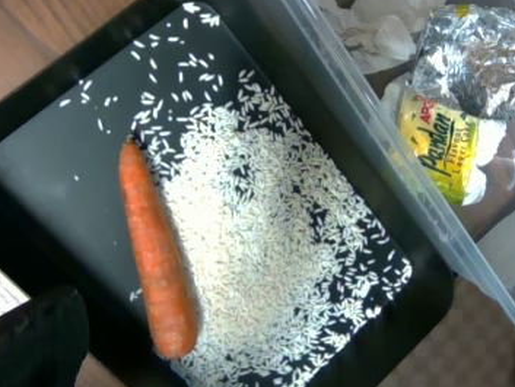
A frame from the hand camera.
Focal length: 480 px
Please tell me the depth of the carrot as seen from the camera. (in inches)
10.7 inches from the camera.

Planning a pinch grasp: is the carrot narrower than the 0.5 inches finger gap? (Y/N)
N.

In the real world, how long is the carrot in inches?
Somewhere around 5.0 inches.

